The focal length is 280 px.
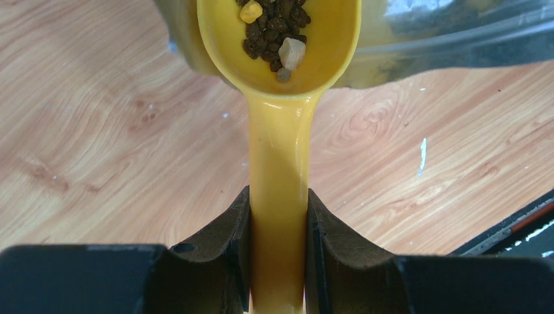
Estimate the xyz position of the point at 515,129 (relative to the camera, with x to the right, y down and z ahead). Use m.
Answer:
(0.193, -0.025, 0.231)

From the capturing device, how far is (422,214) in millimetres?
254

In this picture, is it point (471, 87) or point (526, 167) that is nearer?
point (471, 87)

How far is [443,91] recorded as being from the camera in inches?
8.39

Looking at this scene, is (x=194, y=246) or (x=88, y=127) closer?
(x=194, y=246)

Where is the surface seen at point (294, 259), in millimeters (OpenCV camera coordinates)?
(5, 38, 109)

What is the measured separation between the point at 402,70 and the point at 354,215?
0.12 metres

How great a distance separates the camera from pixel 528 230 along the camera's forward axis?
0.28m

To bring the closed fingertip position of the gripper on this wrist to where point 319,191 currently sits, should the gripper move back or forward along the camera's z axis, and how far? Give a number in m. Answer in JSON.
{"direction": "forward", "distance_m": 0.085}

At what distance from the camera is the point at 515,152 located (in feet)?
0.79

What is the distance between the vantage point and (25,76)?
0.18 meters

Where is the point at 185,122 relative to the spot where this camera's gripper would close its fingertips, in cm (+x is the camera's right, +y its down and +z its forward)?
(-6.7, -4.4, 5.2)

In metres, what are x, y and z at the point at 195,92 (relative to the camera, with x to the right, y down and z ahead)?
(-0.060, -0.046, 0.195)

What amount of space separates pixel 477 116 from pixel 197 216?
23.9 centimetres

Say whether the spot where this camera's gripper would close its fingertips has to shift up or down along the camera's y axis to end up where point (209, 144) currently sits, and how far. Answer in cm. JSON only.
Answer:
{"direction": "up", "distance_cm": 2.8}

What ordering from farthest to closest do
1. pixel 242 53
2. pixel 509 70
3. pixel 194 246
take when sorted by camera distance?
pixel 509 70, pixel 242 53, pixel 194 246

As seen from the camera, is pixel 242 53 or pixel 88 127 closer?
pixel 242 53

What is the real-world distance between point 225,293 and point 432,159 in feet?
0.73

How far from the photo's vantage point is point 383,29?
0.18 meters

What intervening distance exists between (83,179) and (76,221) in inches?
1.55

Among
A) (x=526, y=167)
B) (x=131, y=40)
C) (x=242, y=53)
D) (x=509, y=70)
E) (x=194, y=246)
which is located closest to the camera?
(x=194, y=246)

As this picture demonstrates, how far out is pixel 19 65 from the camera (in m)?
0.18

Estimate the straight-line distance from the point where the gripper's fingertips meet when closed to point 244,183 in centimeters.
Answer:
8.1

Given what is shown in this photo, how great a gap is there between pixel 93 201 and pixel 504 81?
331 millimetres

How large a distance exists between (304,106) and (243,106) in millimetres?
106

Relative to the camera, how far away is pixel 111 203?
0.719 ft

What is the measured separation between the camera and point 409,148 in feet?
0.75
